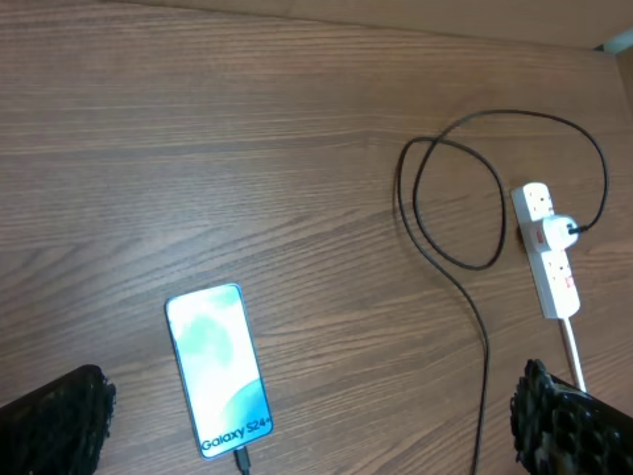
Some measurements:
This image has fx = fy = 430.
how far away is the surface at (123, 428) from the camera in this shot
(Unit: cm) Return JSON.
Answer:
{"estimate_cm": 39.0}
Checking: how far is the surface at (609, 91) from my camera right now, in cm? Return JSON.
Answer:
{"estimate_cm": 85.1}
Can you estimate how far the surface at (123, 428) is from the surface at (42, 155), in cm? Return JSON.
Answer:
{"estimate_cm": 26.5}
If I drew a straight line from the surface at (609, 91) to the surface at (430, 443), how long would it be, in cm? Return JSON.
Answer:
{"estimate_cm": 78.1}
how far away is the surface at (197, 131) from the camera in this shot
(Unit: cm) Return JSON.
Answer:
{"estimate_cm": 47.0}
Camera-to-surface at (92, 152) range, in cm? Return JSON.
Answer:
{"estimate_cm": 42.1}
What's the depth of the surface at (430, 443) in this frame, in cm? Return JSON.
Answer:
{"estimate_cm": 52.6}
